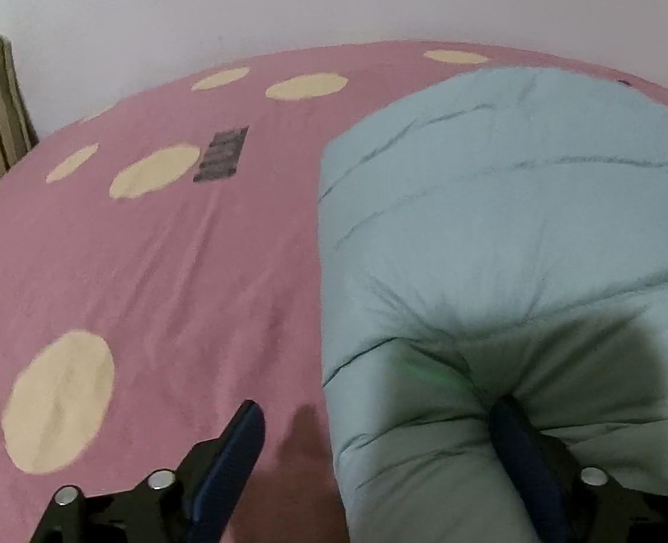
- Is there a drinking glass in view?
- No, there is no drinking glass in view.
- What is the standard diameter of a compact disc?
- 12 centimetres.
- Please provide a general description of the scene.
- A pale blue, padded item with stitched seams lies on a pink fabric surface decorated with cream ovals and a dark patch. Two dark gripper fingers extend from the bottom of the view, the right one pressing into the padded item. A plain, light-coloured wall is visible behind.
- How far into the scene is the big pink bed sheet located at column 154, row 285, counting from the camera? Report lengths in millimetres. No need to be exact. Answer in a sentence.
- Along the camera's viewing axis, the big pink bed sheet located at column 154, row 285 is 206mm out.
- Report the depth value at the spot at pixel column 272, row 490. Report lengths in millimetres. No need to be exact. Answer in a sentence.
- From the lens, the spot at pixel column 272, row 490 is about 115mm away.
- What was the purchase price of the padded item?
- The photo cannot show that.
